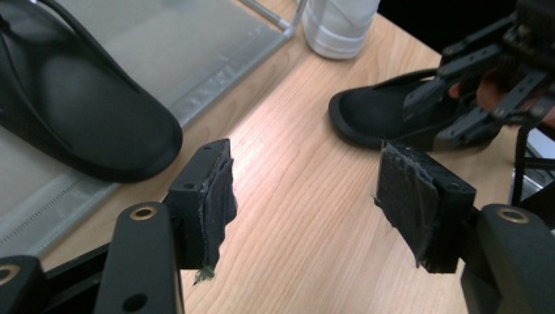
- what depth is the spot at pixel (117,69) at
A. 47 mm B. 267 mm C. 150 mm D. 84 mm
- B. 267 mm
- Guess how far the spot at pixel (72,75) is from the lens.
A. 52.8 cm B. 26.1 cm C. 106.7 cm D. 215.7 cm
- B. 26.1 cm
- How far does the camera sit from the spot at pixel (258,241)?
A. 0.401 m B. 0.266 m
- B. 0.266 m
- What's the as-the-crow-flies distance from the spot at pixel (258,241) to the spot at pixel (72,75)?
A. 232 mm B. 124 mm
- A. 232 mm
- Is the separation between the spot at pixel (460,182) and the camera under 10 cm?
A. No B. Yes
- B. Yes
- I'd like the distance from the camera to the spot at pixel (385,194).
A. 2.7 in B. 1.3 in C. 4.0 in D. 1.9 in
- C. 4.0 in
